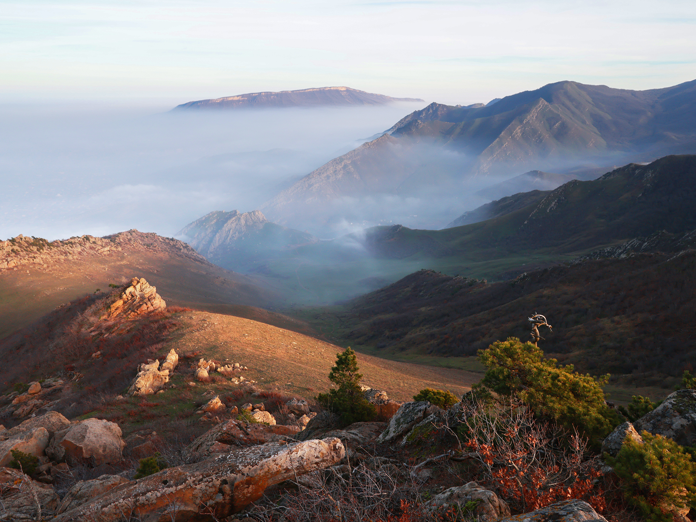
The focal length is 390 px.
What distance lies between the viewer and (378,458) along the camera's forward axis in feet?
26.0

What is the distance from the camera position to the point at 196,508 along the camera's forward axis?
6.76 meters

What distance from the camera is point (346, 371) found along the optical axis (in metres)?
12.6

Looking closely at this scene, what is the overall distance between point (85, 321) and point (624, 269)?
67.9 metres

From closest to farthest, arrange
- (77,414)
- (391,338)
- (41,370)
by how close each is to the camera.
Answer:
1. (77,414)
2. (41,370)
3. (391,338)

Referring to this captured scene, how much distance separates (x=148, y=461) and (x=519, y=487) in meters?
8.07

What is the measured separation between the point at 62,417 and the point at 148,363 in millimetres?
8778

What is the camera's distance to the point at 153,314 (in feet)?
113

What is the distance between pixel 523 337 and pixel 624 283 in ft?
51.0

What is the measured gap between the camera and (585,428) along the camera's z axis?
26.7 feet

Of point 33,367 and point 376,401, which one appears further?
point 33,367

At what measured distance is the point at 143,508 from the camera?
6655mm

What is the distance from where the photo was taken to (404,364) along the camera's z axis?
139 feet

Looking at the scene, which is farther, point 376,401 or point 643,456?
point 376,401

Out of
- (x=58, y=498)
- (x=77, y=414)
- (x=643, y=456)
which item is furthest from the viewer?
(x=77, y=414)

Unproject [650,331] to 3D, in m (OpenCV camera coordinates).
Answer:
(31.88, 7.54, 42.45)

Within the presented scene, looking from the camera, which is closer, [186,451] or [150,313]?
[186,451]

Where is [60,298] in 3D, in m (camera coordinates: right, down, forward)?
(-46.63, 6.11, 61.96)

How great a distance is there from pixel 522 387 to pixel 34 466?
14088 mm

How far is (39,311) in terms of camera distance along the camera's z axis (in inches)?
2256

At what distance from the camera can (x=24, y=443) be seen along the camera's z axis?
40.1 feet

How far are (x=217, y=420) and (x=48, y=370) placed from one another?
2219 cm

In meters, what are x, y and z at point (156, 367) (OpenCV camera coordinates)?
(-11.18, 6.22, 22.44)
